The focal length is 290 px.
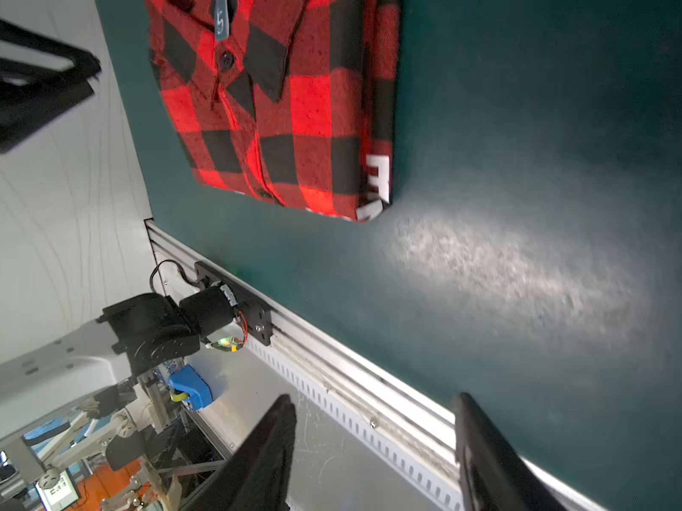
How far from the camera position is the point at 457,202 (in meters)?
0.197

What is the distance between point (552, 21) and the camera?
13.5 cm

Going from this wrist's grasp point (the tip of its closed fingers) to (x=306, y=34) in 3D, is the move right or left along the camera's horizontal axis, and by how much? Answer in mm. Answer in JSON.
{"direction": "left", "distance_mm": 29}

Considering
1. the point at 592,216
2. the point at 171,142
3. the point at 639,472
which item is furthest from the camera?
the point at 171,142

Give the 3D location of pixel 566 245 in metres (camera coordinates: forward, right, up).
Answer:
(0.160, 0.136, 0.005)

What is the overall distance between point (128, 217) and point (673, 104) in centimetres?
76.8

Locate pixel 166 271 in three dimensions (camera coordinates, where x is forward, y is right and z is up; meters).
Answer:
(0.663, -0.376, -0.032)

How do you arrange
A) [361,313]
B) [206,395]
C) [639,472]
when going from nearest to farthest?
[639,472], [361,313], [206,395]

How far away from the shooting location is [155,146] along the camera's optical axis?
51.4 centimetres

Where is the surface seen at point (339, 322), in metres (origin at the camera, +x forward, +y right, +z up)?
(0.330, 0.000, -0.071)

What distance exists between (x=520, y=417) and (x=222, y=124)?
33.8 centimetres

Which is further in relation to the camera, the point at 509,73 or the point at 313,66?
the point at 313,66

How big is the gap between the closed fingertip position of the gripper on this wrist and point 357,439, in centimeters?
33.2

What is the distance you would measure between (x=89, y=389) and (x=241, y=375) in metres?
0.259

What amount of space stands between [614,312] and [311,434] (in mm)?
434

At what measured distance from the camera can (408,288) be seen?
249 millimetres

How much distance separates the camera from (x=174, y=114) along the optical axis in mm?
299

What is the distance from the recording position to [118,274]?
2.133 feet

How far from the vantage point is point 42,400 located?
32.4cm

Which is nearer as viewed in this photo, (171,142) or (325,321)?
(325,321)

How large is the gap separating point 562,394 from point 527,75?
7.68 inches

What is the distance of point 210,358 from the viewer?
676 millimetres

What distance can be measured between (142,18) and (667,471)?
0.680 metres

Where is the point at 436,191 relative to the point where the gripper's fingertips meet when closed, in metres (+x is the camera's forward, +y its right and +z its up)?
(0.109, 0.064, 0.092)

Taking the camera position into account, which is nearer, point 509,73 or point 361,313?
point 509,73

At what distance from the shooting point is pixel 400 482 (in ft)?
1.132

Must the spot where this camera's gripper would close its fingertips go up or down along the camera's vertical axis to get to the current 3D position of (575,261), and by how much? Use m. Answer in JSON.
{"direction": "up", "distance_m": 0.045}
